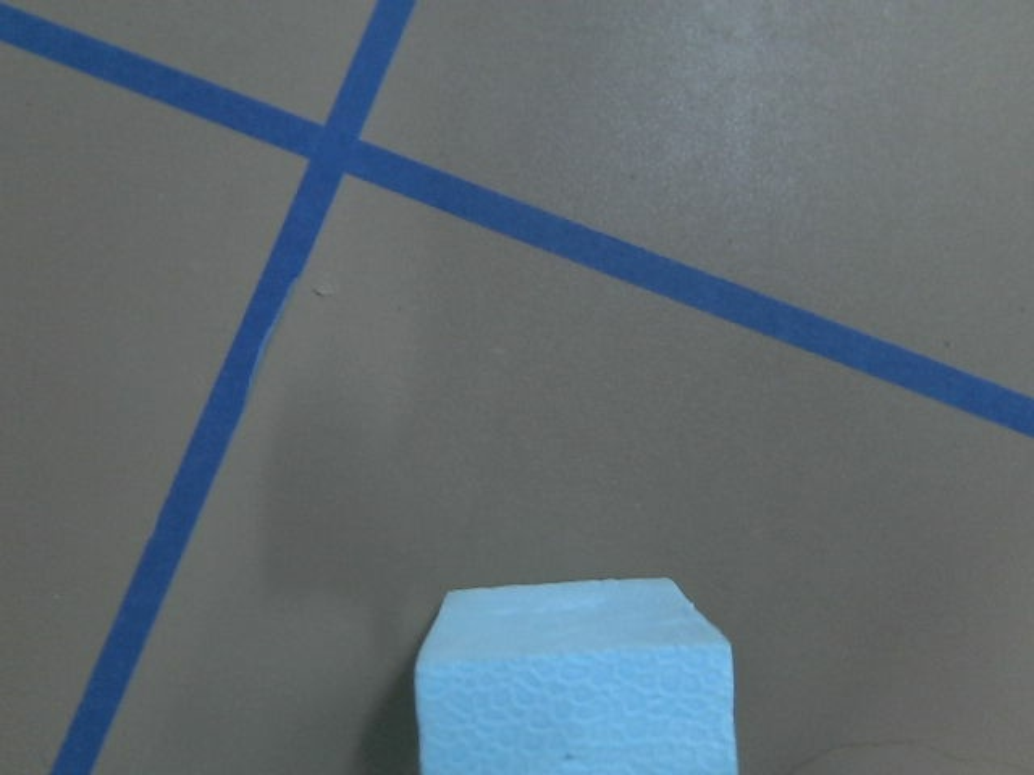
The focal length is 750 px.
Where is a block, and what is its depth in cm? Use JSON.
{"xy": [575, 677], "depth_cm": 13.6}
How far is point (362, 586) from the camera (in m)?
0.199
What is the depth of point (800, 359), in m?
0.202
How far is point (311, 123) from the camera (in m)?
0.204
